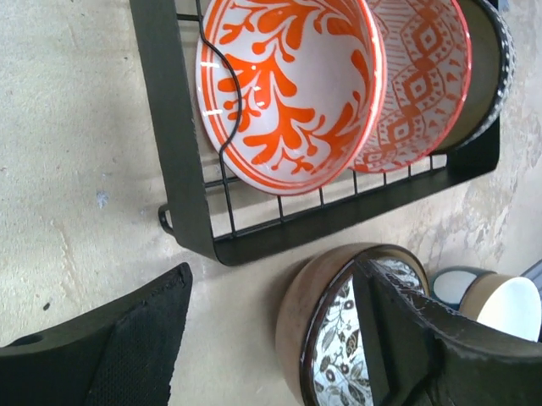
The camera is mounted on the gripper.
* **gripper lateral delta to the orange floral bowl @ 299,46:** 0.8 centimetres to the right.
